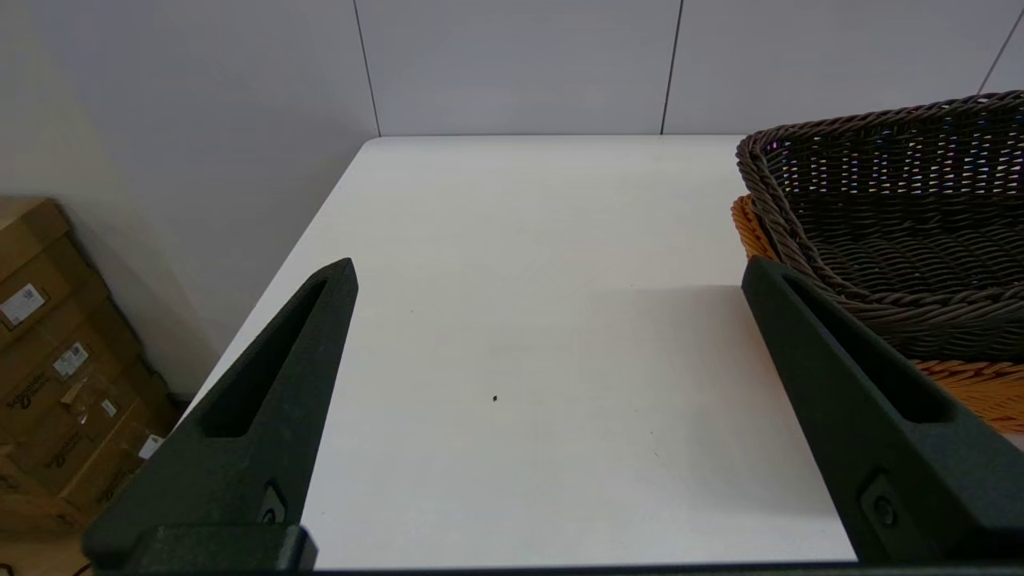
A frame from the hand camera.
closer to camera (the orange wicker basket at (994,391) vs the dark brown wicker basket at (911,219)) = The orange wicker basket.
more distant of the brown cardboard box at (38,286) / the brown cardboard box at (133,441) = The brown cardboard box at (133,441).
